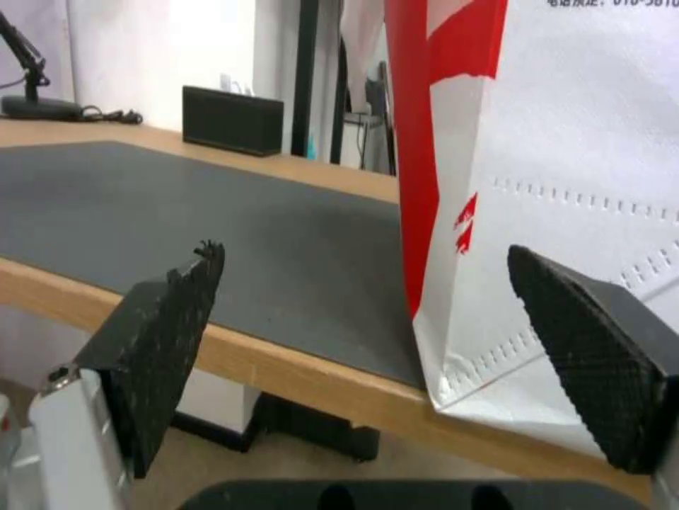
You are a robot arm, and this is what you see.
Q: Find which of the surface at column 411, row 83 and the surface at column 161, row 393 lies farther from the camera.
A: surface at column 411, row 83
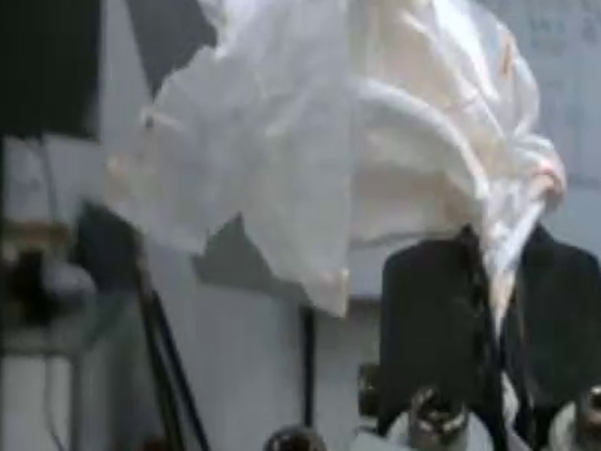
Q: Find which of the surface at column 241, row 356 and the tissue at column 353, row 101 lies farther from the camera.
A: surface at column 241, row 356
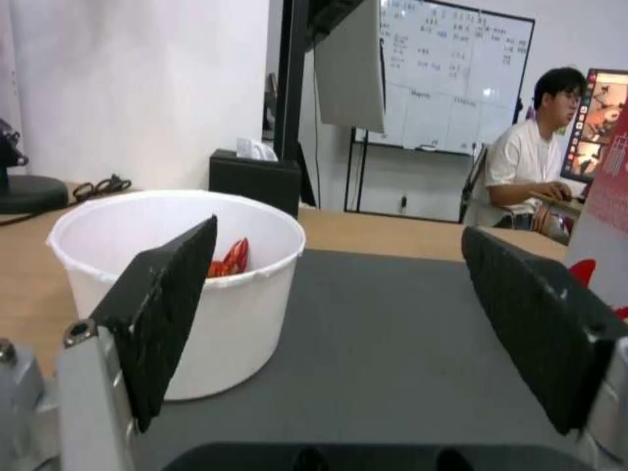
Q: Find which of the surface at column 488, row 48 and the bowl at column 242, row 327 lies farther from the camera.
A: surface at column 488, row 48
